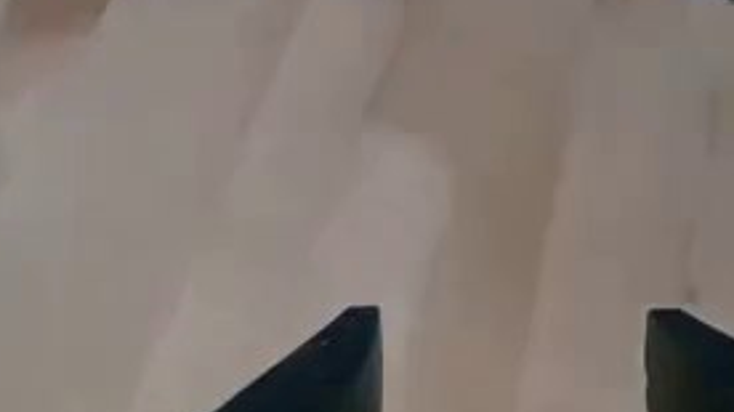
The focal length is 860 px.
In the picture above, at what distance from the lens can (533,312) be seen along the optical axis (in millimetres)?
355

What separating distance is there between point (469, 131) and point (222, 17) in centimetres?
13.7

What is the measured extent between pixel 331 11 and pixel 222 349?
7.30 inches

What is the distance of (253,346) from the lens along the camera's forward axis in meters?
0.345

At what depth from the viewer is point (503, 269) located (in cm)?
36.4

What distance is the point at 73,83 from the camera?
1.340 feet

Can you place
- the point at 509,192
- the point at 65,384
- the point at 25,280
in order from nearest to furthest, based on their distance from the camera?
the point at 65,384 → the point at 25,280 → the point at 509,192

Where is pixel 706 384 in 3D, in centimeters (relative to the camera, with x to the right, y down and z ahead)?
(3.4, 1.8, 8.4)

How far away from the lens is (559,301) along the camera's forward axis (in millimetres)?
358

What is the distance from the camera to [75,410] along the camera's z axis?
0.329 m

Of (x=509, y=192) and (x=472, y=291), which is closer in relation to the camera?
(x=472, y=291)

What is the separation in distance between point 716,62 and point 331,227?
0.218 metres

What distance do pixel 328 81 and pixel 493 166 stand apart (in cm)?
8.9

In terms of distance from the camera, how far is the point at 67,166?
1.262ft

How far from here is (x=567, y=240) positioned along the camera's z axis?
1.224 feet

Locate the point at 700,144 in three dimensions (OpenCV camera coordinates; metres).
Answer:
(0.159, -0.029, 0.402)

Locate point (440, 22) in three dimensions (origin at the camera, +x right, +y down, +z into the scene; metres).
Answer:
(0.038, -0.093, 0.436)

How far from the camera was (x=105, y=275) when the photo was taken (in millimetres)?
359

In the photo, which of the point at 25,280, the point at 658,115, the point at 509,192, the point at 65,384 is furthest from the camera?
the point at 658,115

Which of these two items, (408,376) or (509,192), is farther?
(509,192)

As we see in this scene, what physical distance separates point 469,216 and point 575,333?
0.224ft

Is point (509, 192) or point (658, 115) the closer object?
point (509, 192)

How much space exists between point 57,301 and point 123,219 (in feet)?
0.144
